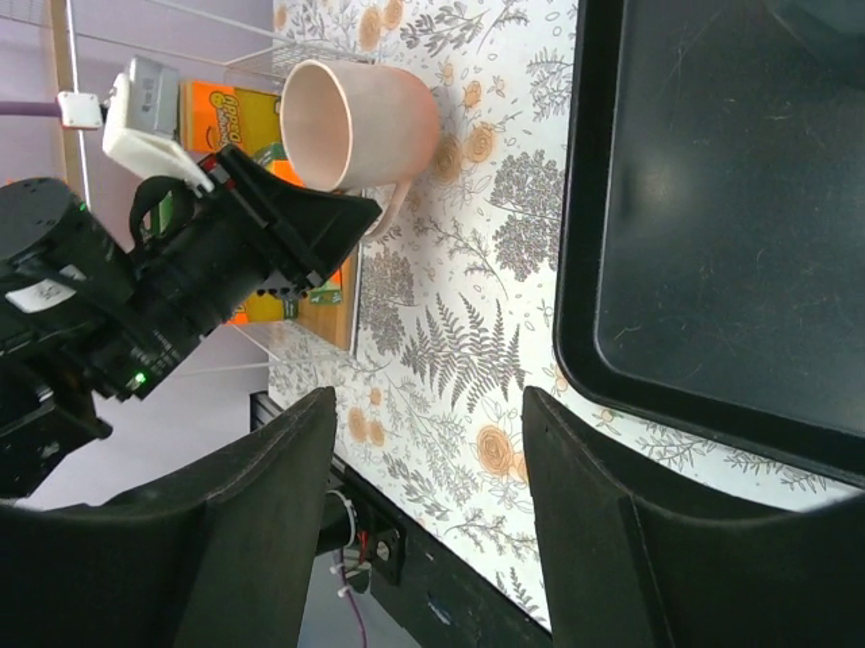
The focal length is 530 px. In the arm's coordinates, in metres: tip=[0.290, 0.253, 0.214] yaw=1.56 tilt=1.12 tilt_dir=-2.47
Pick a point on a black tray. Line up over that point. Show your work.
Black tray: at (710, 297)
Spot straight below the gripper: (738, 345)
Error right in the image ≈ -0.015 m
Error up in the image ≈ 0.024 m
Image right, in the arm's axes = (cos(yaw), sin(yaw)) = (cos(1.56), sin(1.56)) = (0.011, 1.000)
Image up, in the arm's axes = (-sin(yaw), cos(yaw)) = (-1.000, 0.011)
Move = error right × image right + error up × image up = -0.015 × (0.011, 1.000) + 0.024 × (-1.000, 0.011) = (-0.024, -0.015) m
New position = tip + move = (0.290, 0.253) + (-0.024, -0.015) = (0.266, 0.238) m
Length of the move = √((-0.024)² + (-0.015)²) = 0.028 m
Already lined up (within 0.02 m)? 0.028 ≥ 0.02, so no
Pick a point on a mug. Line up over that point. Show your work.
Mug: at (358, 122)
Spot straight below the gripper: (738, 345)
Error right in the image ≈ -0.195 m
Error up in the image ≈ 0.136 m
Image right, in the arm's axes = (cos(yaw), sin(yaw)) = (cos(1.56), sin(1.56)) = (0.011, 1.000)
Image up, in the arm's axes = (-sin(yaw), cos(yaw)) = (-1.000, 0.011)
Move = error right × image right + error up × image up = -0.195 × (0.011, 1.000) + 0.136 × (-1.000, 0.011) = (-0.138, -0.194) m
New position = tip + move = (0.290, 0.253) + (-0.138, -0.194) = (0.152, 0.059) m
Length of the move = √((-0.138)² + (-0.194)²) = 0.238 m
Already lined up (within 0.02 m)? 0.238 ≥ 0.02, so no
